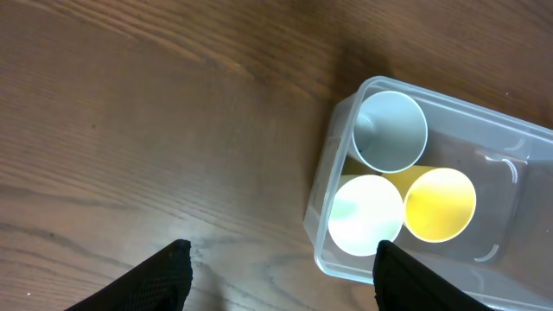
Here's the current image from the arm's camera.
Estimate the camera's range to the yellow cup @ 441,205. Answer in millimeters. The yellow cup @ 441,205 sits about 289 mm away.
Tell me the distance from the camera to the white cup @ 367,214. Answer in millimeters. Around 270 mm.
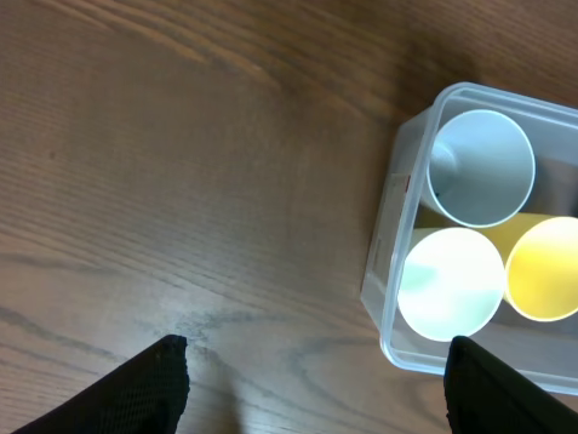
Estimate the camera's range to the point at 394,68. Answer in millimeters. The point at 394,68 sits about 328 mm away.
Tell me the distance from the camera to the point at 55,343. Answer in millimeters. Around 326 mm.
